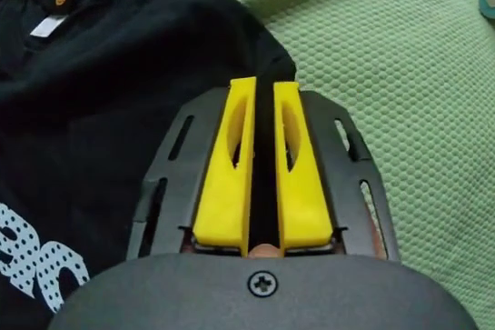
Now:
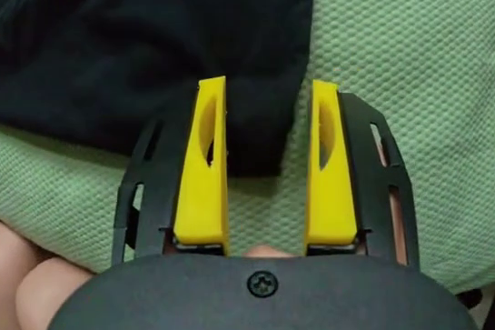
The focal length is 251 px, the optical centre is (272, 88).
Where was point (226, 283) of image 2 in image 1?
on the gripper
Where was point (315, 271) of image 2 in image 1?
on the gripper
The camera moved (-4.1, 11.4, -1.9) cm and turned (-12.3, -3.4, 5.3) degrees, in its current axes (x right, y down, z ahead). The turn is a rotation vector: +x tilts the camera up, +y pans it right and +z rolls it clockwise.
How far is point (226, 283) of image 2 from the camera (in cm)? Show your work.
Same point in image 1: it moves with the camera, so can't triangulate
Depth ≈ 4.4 cm
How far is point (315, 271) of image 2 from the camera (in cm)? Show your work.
Same point in image 1: it moves with the camera, so can't triangulate
Depth ≈ 4.6 cm
